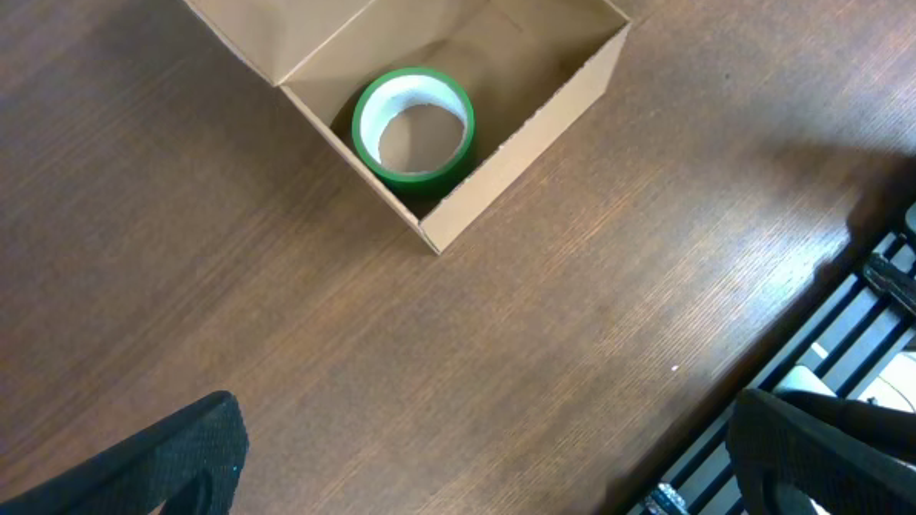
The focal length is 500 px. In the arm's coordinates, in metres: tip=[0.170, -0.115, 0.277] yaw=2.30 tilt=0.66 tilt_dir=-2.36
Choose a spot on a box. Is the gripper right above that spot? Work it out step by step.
Box: pixel (507, 23)
Where the gripper would land: (504, 359)
Error right in the picture ≈ 0.000 m
Error up in the picture ≈ 0.283 m
Picture right, in the arm's axes = (cos(yaw), sin(yaw)) = (cos(2.30), sin(2.30)) = (-0.666, 0.746)
Picture up, in the arm's axes = (-sin(yaw), cos(yaw)) = (-0.746, -0.666)
Move = error right × picture right + error up × picture up = 0.000 × (-0.666, 0.746) + 0.283 × (-0.746, -0.666) = (-0.211, -0.188) m
New position = tip + move = (0.170, -0.115) + (-0.211, -0.188) = (-0.041, -0.303) m
Length of the move = √((-0.211)² + (-0.188)²) = 0.283 m
Lined up (within 0.02 m)? 0.283 ≥ 0.02, so no
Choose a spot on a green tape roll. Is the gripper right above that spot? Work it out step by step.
Green tape roll: pixel (411, 86)
Where the gripper would land: (504, 359)
Error right in the picture ≈ -0.075 m
Error up in the picture ≈ 0.205 m
Picture right, in the arm's axes = (cos(yaw), sin(yaw)) = (cos(2.30), sin(2.30)) = (-0.666, 0.746)
Picture up, in the arm's axes = (-sin(yaw), cos(yaw)) = (-0.746, -0.666)
Move = error right × picture right + error up × picture up = -0.075 × (-0.666, 0.746) + 0.205 × (-0.746, -0.666) = (-0.103, -0.192) m
New position = tip + move = (0.170, -0.115) + (-0.103, -0.192) = (0.067, -0.307) m
Length of the move = √((-0.103)² + (-0.192)²) = 0.218 m
Lined up (within 0.02 m)? 0.218 ≥ 0.02, so no
